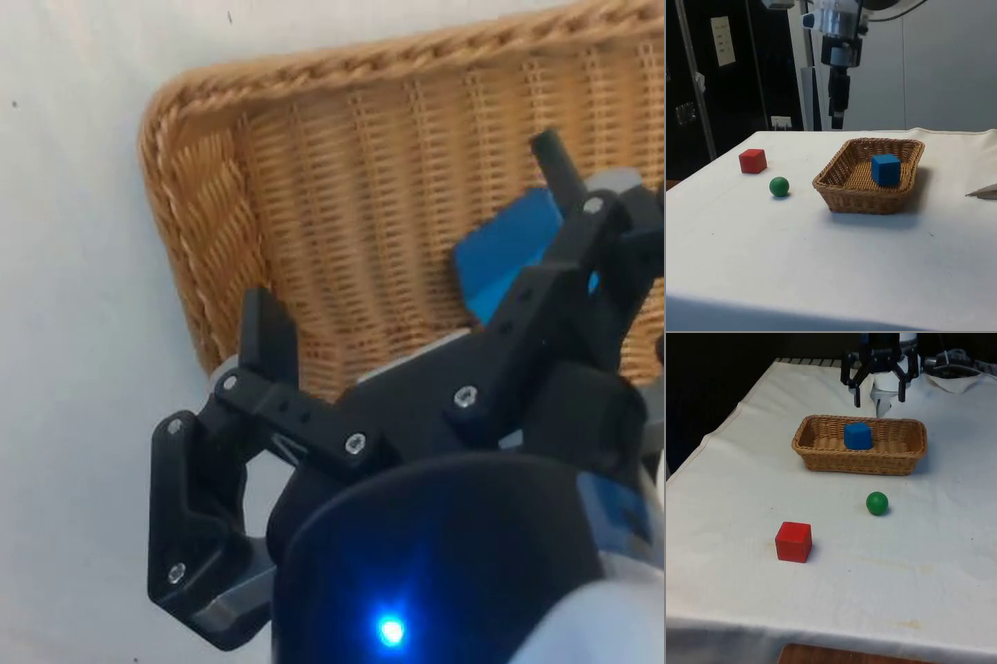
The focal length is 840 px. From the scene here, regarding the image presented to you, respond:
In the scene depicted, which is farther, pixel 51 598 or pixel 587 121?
pixel 51 598

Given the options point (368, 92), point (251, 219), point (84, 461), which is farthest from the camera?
point (84, 461)

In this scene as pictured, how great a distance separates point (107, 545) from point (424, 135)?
341 millimetres

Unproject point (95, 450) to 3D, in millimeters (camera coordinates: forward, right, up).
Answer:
(509, -145, -72)

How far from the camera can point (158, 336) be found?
1.522 ft

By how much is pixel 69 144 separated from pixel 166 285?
0.282 feet

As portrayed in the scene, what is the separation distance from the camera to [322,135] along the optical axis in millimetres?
386

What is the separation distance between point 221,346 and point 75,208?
0.11 metres

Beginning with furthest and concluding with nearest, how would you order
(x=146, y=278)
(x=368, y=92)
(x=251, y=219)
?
(x=146, y=278) → (x=251, y=219) → (x=368, y=92)

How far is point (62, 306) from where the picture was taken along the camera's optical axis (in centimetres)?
45.7

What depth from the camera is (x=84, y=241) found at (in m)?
0.43

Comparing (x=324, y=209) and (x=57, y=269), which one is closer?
(x=324, y=209)

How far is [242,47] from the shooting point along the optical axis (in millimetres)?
382

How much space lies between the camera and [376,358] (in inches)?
17.43

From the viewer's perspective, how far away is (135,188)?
1.375 feet

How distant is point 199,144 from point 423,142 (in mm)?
101

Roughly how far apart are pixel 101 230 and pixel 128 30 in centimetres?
10.2

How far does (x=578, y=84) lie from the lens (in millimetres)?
374

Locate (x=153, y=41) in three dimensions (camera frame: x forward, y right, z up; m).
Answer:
(0.382, -0.081, 0.131)

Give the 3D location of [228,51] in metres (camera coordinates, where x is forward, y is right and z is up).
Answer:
(0.383, -0.047, 0.127)

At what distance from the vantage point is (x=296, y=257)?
0.42m

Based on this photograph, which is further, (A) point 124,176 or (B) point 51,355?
(B) point 51,355

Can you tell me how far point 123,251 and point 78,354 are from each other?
7.4 centimetres
